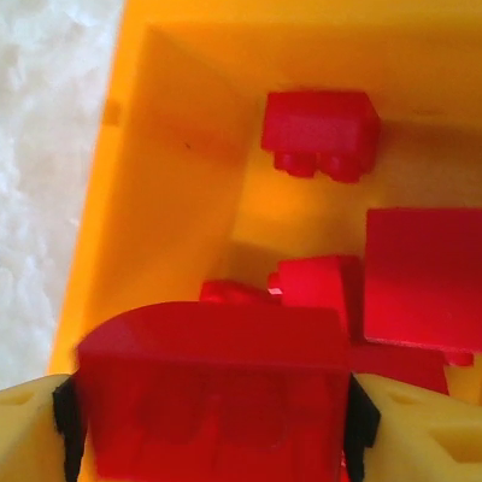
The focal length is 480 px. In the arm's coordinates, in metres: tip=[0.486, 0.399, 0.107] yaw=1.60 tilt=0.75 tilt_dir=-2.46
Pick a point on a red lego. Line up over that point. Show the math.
Red lego: pixel (209, 358)
Spot straight below the gripper: (211, 397)
Gap right in the picture ~ 0.006 m
Gap up in the picture ~ 0.010 m
Picture right, in the arm's axes = (cos(yaw), sin(yaw)) = (cos(1.60), sin(1.60)) = (-0.029, 1.000)
Picture up, in the arm's axes = (-sin(yaw), cos(yaw)) = (-1.000, -0.029)
Move = gap right * picture right + gap up * picture up = 0.006 * (-0.029, 1.000) + 0.010 * (-1.000, -0.029) = (-0.010, 0.006) m
Goal = tip + move = (0.486, 0.399) + (-0.010, 0.006) = (0.476, 0.405) m
Distance to move = sqrt((-0.010)**2 + 0.006**2) = 0.012 m
Already lined up (within 0.02 m)? 0.012 < 0.02, so yes
